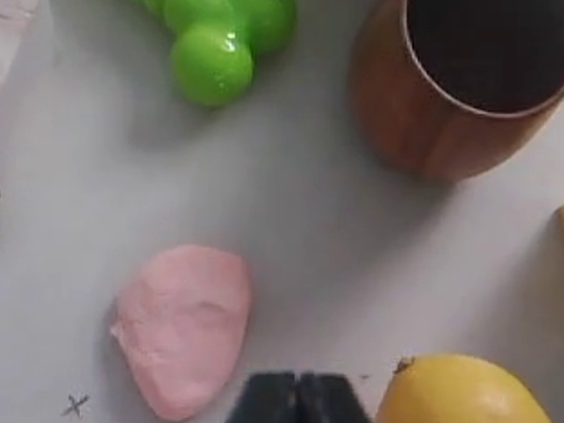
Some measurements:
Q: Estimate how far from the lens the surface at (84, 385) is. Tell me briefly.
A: 317 millimetres.
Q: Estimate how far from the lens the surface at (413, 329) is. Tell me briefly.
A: 342 millimetres.
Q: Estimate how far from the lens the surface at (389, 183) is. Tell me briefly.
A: 355 millimetres.
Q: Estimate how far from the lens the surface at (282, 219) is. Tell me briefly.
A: 344 millimetres.
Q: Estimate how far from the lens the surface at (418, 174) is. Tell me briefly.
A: 330 millimetres.
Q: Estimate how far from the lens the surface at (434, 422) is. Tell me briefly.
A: 282 millimetres.
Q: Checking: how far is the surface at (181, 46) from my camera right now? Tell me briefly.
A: Roughly 326 millimetres from the viewpoint.
